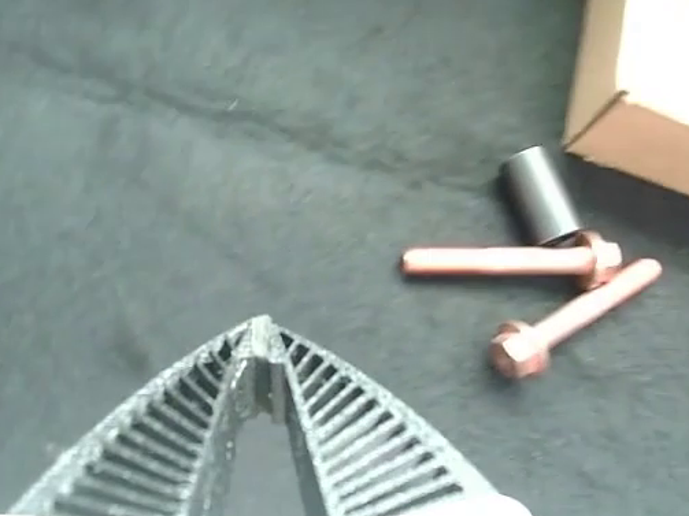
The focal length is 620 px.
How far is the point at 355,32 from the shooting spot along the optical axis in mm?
247

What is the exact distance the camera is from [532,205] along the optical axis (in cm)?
22.5

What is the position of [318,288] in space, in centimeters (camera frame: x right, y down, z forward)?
(-0.9, 1.0, 21.2)

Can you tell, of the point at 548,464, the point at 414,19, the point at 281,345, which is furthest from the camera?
the point at 414,19

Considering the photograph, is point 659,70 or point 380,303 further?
point 659,70

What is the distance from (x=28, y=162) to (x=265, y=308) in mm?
93

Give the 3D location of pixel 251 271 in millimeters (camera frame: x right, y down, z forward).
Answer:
(-32, 5, 209)

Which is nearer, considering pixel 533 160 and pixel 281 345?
pixel 281 345

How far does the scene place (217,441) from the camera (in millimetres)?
97

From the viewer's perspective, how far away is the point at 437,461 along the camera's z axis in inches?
3.57

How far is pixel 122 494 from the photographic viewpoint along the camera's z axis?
8.1 cm

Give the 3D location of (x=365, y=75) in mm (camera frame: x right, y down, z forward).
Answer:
(8, -71, 242)

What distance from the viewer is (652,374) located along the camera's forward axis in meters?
0.227

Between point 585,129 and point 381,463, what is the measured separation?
0.184 m

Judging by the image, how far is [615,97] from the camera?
21.7 centimetres

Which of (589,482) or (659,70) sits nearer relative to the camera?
(589,482)

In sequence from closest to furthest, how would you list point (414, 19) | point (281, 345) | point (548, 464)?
point (281, 345) < point (548, 464) < point (414, 19)

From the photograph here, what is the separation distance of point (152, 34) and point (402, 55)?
0.315 feet

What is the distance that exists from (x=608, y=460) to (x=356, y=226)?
0.382ft

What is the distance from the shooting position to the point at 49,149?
208 millimetres

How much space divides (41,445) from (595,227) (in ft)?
0.673

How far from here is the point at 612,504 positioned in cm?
21.0

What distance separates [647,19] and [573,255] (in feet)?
0.383
